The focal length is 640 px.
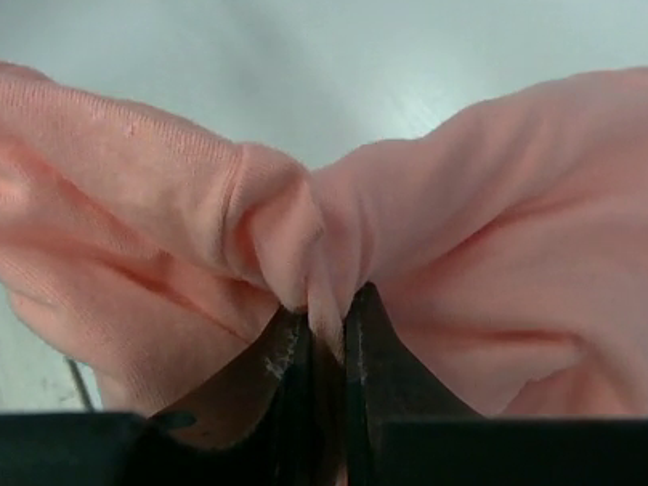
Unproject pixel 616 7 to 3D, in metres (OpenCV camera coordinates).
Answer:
(0.228, -0.184, 0.472)

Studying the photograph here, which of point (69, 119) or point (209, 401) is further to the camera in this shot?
point (69, 119)

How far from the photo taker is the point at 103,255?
0.460 ft

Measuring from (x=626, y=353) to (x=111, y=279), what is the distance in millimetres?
138

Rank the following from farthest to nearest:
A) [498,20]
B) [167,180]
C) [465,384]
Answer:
[498,20]
[465,384]
[167,180]

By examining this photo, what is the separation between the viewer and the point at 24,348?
0.641 meters

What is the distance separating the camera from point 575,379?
0.591ft

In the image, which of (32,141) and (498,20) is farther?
(498,20)

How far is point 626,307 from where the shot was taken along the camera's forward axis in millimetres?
178

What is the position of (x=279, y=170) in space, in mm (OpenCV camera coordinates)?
(-8, -14, 122)

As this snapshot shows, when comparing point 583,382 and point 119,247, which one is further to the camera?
point 583,382

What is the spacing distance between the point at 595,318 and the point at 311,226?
0.313 feet

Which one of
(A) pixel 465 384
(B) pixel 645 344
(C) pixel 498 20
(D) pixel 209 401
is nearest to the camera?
(D) pixel 209 401

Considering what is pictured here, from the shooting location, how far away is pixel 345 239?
0.433 feet

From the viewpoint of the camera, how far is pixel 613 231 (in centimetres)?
17.9

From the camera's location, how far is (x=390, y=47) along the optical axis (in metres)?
0.546

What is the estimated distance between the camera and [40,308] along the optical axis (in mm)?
137

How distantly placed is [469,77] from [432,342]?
0.396 metres

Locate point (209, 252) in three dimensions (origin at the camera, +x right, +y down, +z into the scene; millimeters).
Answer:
(-23, 2, 128)

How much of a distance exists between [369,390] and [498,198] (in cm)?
9.2

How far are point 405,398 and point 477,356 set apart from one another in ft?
0.282

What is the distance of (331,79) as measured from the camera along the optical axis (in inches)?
22.17

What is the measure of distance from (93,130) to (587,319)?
5.23 inches
